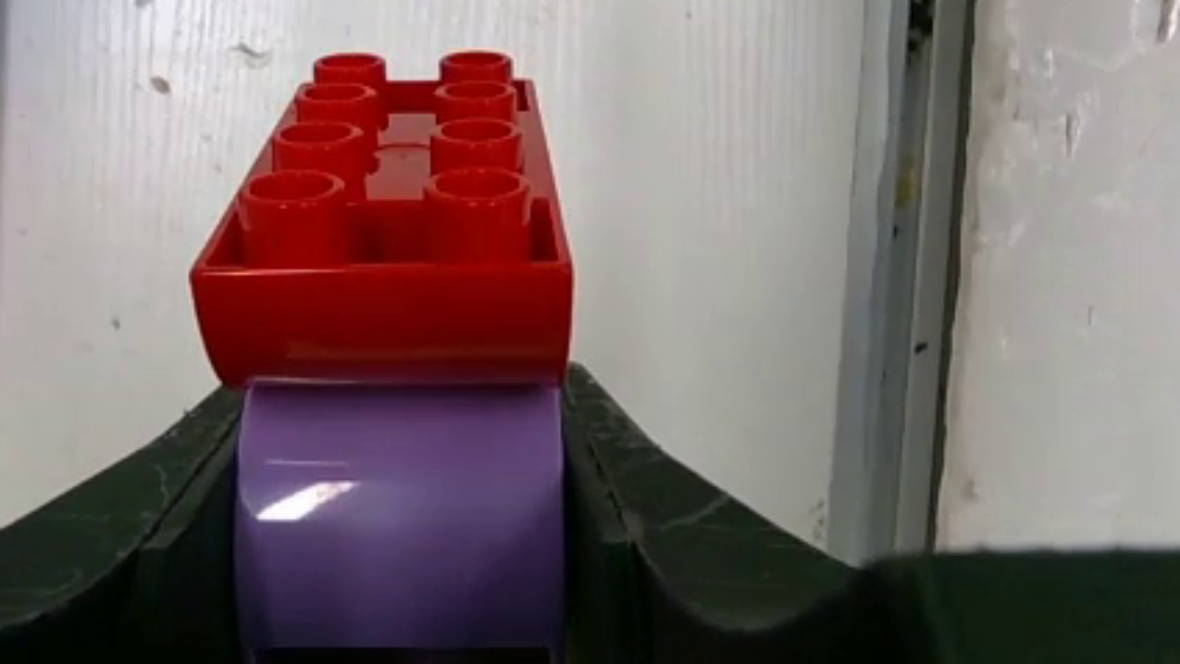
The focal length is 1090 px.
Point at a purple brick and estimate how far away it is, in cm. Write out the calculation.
Position in the image: (395, 512)
Edge pixels: (399, 387), (399, 648)
Size in the image = 648 − 387 = 261 px
Physical size ≈ 2.5 cm
Depth = focal length × physical size / size in the image = 1090 × 2.5 / 261 = 10.4 cm
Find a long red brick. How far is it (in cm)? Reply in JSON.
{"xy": [381, 220], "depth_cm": 10.0}
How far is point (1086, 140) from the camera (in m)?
0.325
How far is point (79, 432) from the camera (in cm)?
31.7
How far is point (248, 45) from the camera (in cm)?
31.7
